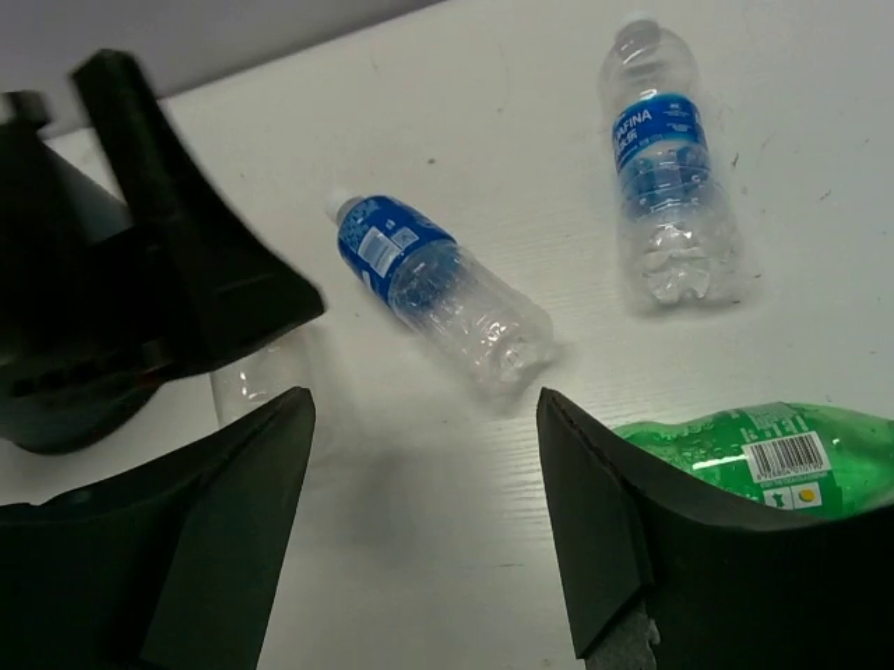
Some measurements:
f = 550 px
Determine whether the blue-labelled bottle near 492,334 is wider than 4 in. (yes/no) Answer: No.
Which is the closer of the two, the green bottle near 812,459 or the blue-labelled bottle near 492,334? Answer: The green bottle sits closer.
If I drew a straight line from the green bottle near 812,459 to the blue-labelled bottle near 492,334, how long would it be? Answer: Roughly 18.2 cm.
